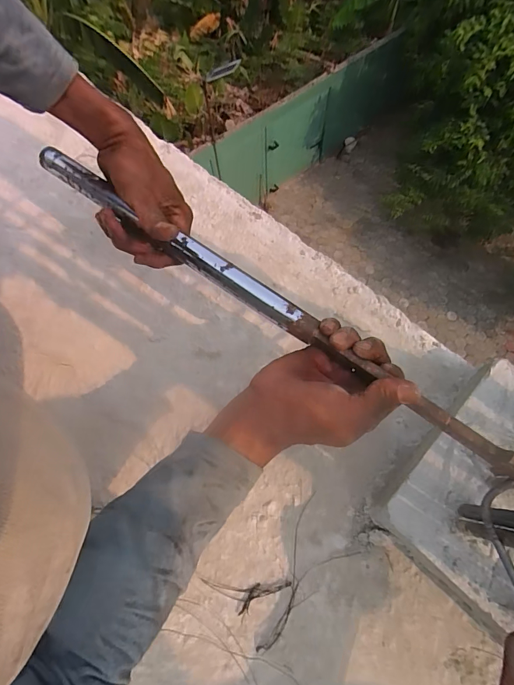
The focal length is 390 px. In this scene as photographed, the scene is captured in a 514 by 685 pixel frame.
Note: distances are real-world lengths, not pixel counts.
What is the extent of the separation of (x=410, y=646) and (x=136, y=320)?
49.7cm

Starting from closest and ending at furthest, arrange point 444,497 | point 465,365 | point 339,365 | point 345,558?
point 339,365 < point 444,497 < point 345,558 < point 465,365

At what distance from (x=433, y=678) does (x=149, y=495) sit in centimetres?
36.1

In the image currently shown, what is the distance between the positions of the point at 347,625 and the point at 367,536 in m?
0.091

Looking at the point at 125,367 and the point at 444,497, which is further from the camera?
the point at 125,367

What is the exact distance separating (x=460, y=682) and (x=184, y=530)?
354mm

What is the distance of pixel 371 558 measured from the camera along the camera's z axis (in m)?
0.431

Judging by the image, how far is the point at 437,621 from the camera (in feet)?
1.330

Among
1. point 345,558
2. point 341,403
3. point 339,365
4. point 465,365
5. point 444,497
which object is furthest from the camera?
point 465,365

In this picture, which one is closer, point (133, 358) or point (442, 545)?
point (442, 545)

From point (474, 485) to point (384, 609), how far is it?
0.167 metres

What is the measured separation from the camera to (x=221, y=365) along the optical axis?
517mm

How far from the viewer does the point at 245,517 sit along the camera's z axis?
0.449 metres

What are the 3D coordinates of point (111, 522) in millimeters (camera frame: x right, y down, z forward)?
(-105, 129, 285)

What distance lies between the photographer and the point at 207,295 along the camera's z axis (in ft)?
1.797

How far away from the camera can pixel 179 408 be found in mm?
498

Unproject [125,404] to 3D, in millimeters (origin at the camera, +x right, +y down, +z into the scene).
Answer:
(-167, 79, 501)

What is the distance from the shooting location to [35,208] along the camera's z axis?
2.013 feet

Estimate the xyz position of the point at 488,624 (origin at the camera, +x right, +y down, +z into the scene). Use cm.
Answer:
(24.2, 29.3, 39.7)

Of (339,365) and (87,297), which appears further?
(87,297)

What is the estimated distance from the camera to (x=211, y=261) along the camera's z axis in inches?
14.36

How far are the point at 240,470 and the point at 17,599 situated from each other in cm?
19.1

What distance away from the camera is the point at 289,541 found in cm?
43.7
